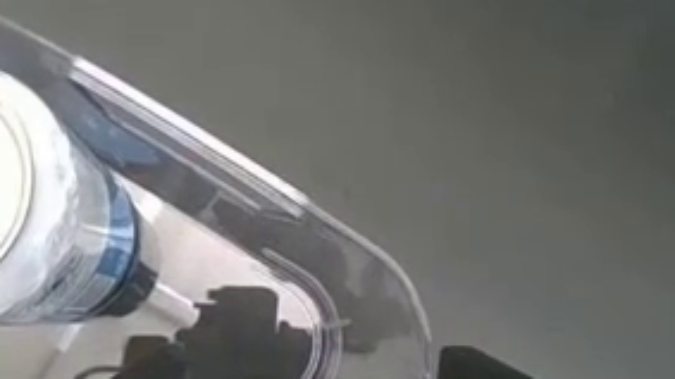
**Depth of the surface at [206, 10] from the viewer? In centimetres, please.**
31.1 cm

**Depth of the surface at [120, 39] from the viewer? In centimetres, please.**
30.5 cm

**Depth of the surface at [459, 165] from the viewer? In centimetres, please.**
31.3 cm

